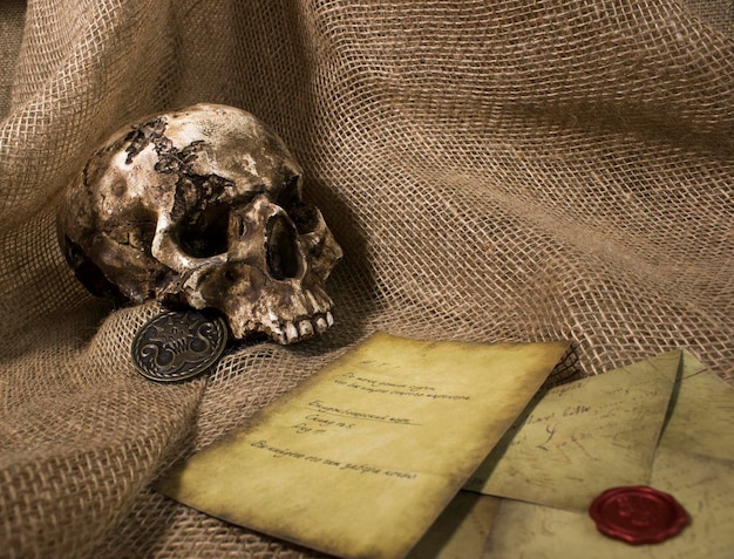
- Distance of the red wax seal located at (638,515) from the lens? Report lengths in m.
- Its depth is about 0.38 m.
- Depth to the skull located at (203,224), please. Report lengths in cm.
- 54 cm from the camera.
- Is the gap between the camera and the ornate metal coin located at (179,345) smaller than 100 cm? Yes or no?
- yes
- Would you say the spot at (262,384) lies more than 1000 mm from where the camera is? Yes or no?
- no
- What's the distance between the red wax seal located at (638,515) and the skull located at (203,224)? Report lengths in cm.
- approx 25 cm
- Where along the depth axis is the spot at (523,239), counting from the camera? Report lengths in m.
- It's about 0.55 m away.
